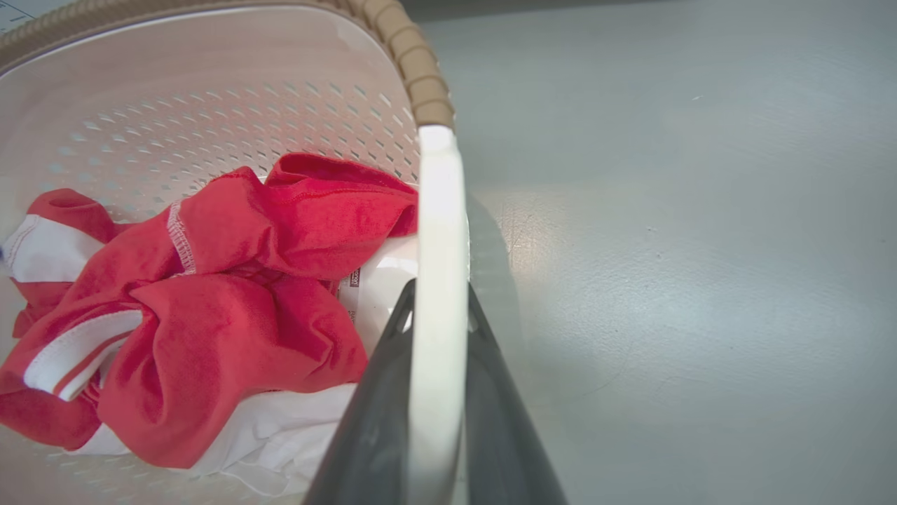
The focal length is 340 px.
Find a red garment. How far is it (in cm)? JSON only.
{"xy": [200, 293], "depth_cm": 15.2}
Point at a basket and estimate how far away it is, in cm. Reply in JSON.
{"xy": [163, 92], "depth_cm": 16.5}
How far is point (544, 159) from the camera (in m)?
0.219
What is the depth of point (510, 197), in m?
0.223
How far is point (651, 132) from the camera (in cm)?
20.1
